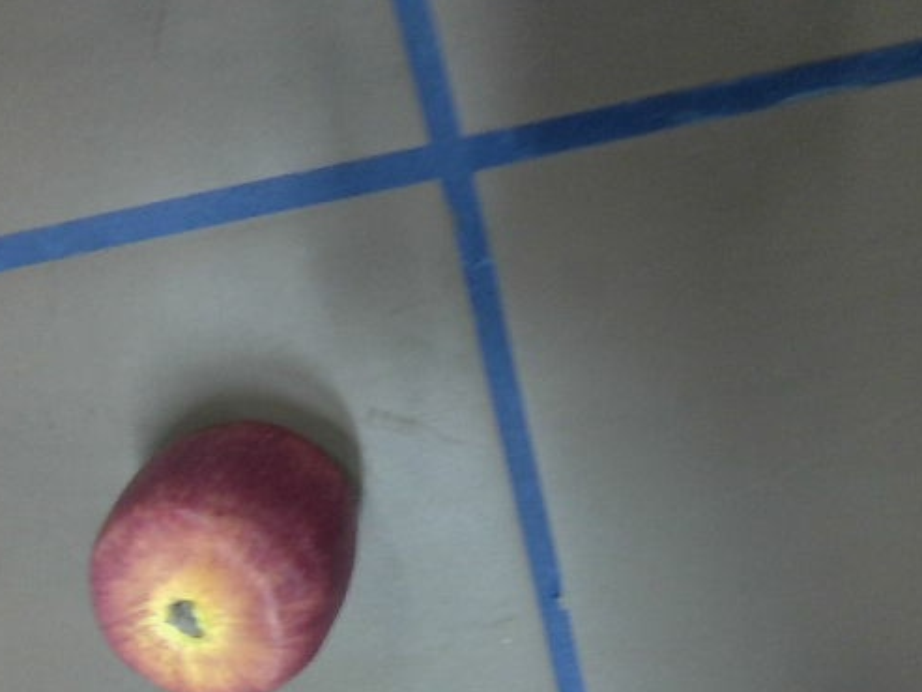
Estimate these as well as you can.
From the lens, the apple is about 23.1 centimetres away.
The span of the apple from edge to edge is 6.8 centimetres.
